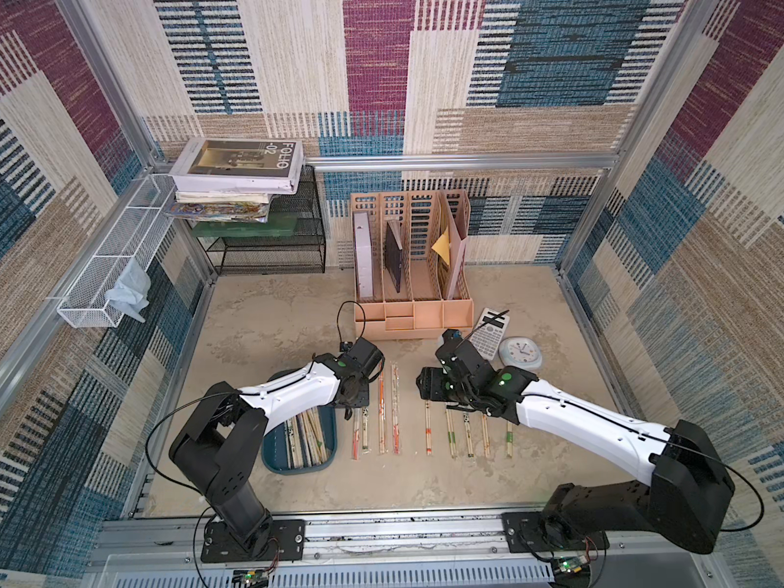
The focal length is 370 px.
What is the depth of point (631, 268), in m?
0.96
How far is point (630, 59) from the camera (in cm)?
80.3
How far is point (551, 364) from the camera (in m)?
1.00
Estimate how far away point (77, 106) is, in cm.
72.8
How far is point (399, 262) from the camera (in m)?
1.06
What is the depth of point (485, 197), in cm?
108.5
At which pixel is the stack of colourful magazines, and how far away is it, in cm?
(195, 207), 83.9 cm
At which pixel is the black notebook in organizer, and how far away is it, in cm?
(392, 237), 106.9 cm
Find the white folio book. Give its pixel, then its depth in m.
(262, 166), 0.847 m
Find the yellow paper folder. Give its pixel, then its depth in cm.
(441, 246), 91.8 cm
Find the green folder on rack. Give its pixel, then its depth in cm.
(279, 225), 103.6 cm
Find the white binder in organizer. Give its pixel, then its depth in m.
(362, 233), 1.039 m
